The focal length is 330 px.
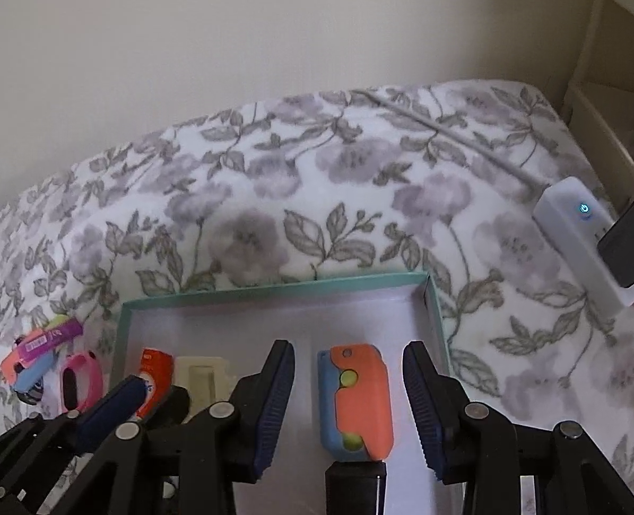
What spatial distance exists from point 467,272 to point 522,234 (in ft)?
0.21

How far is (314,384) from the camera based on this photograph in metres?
0.20

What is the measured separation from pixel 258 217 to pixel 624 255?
0.952ft

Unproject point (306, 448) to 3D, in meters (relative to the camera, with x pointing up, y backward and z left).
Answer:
(-0.120, -0.181, 0.009)

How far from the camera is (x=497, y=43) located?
0.30m

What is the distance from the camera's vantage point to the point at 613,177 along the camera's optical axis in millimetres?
258

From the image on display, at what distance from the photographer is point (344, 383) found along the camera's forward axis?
18.0cm

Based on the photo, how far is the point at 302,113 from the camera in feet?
1.13

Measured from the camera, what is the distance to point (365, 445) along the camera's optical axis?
158 millimetres

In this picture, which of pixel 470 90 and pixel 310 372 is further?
pixel 470 90

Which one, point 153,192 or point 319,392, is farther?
point 153,192

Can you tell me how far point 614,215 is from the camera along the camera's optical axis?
214 mm

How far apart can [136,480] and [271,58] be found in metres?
0.40

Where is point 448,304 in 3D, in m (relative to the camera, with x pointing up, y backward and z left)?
(-0.033, -0.213, -0.091)

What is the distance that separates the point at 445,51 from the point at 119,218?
1.413 ft

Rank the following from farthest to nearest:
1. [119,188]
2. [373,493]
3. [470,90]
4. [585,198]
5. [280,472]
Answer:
[119,188]
[470,90]
[585,198]
[280,472]
[373,493]

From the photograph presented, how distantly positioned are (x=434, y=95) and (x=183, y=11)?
1.025 feet

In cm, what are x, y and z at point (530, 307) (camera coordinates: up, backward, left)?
(-3.6, -19.7, -15.3)

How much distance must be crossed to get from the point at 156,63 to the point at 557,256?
0.48m

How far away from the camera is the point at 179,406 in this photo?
5.46 inches

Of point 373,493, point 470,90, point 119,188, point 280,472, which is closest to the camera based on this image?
point 373,493

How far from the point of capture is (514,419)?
0.538ft
